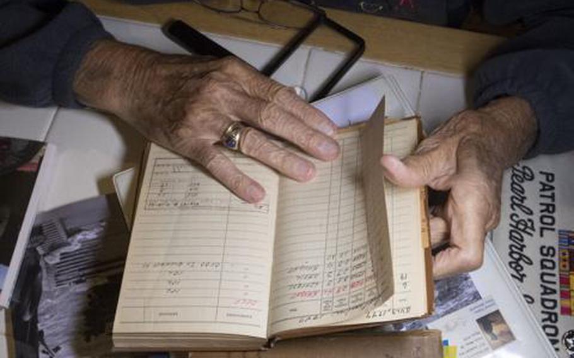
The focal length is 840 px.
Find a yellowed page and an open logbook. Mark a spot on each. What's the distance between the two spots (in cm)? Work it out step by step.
Yellowed page: at (322, 245), depth ≈ 69.4 cm
Open logbook: at (274, 249), depth ≈ 71.2 cm
Gap in the image plane ≈ 4.0 cm
Depth gap = 71.2 - 69.4 = 1.8 cm
Total distance = √(gap in the image plane² + depth gap²) = √(4.0² + 1.8²) = 4.4 cm
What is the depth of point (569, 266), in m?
0.825
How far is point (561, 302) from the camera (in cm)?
80.7
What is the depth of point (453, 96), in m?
0.933
